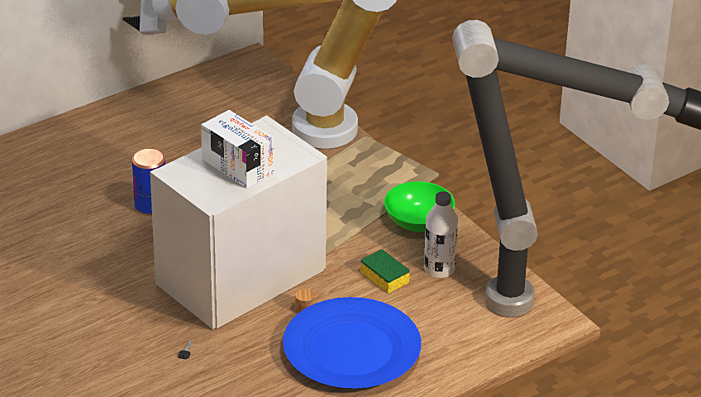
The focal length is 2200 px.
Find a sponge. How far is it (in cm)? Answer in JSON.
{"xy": [384, 270], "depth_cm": 425.0}
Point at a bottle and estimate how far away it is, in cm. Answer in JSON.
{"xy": [441, 237], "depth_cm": 422.8}
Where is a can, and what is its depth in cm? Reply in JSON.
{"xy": [142, 177], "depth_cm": 437.3}
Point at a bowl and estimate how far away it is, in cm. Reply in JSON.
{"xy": [412, 203], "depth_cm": 445.9}
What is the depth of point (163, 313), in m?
4.187
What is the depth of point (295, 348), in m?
4.092
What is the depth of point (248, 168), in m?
4.031
